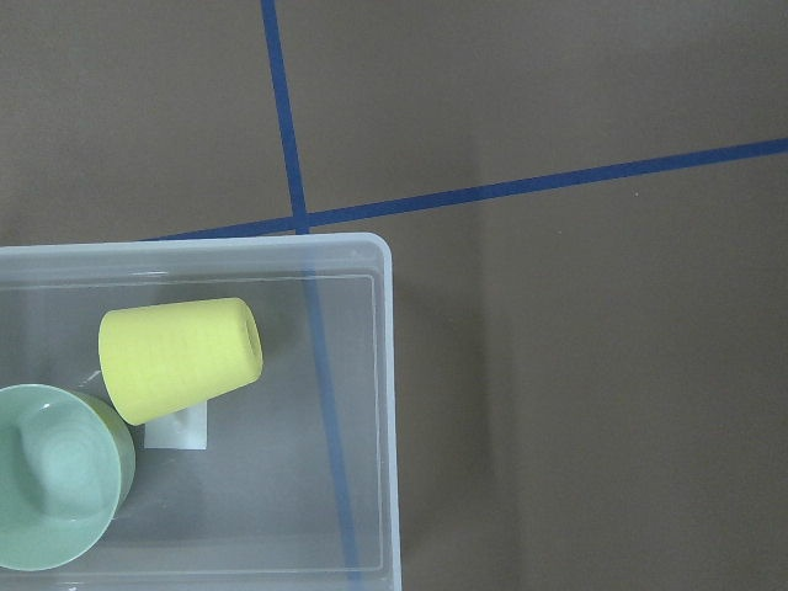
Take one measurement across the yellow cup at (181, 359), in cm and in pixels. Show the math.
Actual size: about 6.5 cm
Opposite edges: (173, 304), (188, 407)
Size in pixels = sqrt((188 - 173)^2 + (407 - 304)^2) = 104 px
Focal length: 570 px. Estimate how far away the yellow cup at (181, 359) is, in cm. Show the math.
Distance from the camera = focal length * actual size / size in pixels = 570 * 6.5 / 104 = 35.6 cm
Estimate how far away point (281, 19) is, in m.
0.417
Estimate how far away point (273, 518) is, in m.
0.406
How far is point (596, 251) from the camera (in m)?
0.407
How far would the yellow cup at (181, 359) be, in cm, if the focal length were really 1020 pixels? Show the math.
Distance from the camera = focal length * actual size / size in pixels = 1020 * 6.5 / 104 = 63.8 cm
